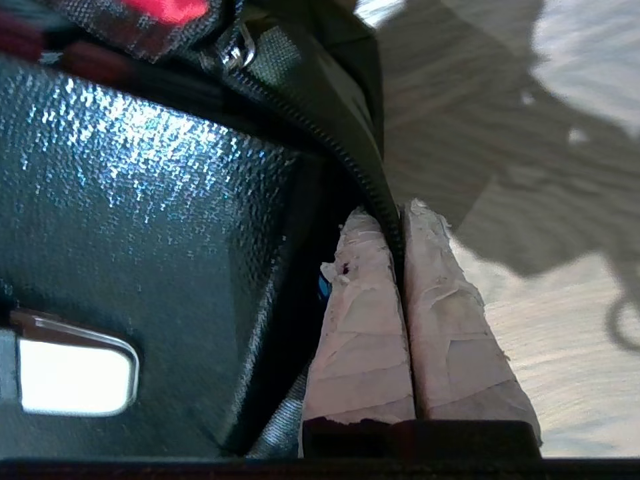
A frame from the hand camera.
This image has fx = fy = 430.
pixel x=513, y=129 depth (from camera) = 9.1 inches.
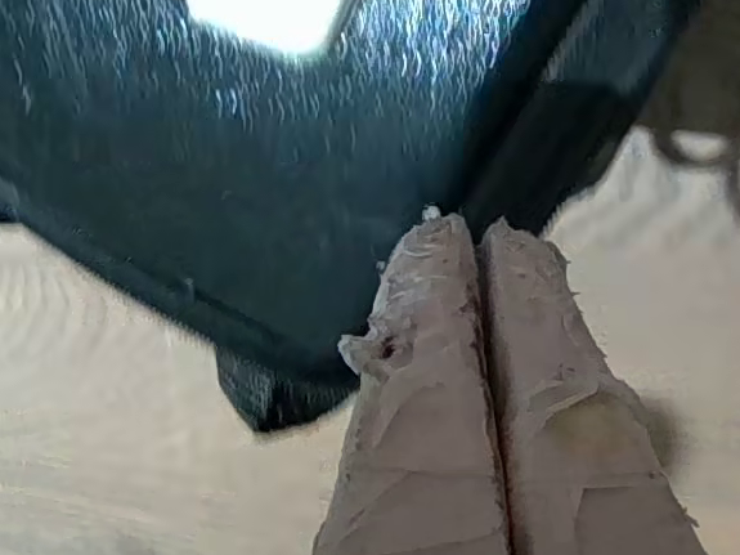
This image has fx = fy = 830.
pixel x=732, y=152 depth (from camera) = 11.4 inches.
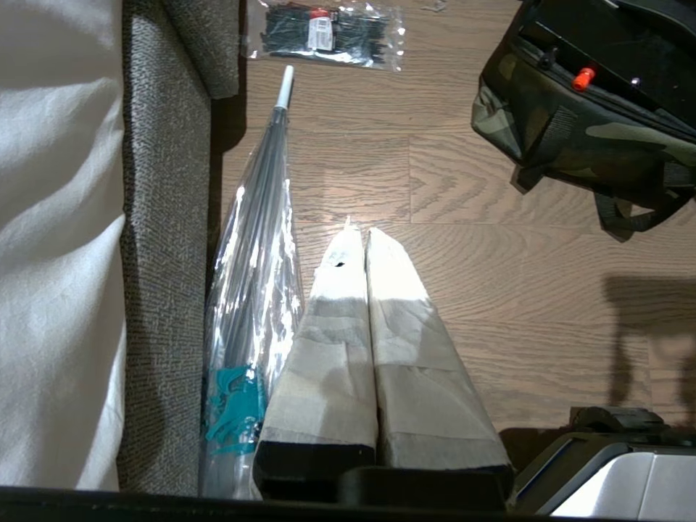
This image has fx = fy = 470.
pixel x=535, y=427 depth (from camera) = 24.7 inches.
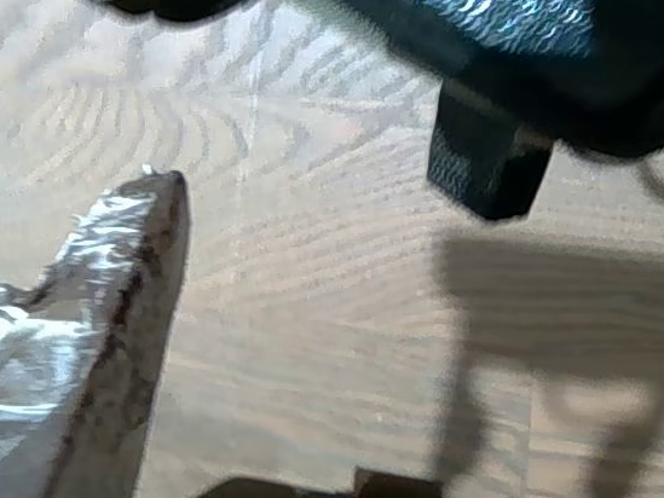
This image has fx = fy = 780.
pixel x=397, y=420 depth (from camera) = 18.5 inches.
